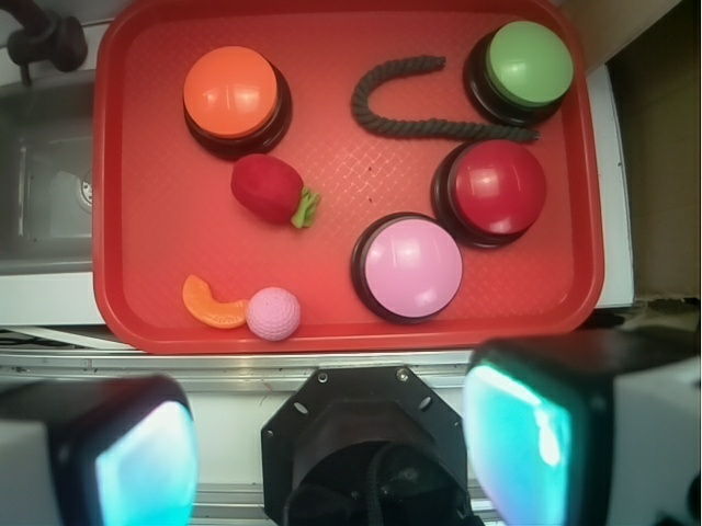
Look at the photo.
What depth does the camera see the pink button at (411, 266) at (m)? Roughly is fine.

0.26 m

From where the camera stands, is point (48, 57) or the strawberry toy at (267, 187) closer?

The strawberry toy at (267, 187)

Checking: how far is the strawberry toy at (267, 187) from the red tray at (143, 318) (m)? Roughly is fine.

0.15 m

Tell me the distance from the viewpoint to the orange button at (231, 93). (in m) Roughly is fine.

0.26 m

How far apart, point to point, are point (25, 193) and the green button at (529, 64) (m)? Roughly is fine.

0.43 m

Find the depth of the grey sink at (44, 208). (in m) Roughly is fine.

0.30 m

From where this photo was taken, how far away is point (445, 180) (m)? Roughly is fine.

0.27 m

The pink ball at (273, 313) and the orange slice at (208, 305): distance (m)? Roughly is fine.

0.06 m

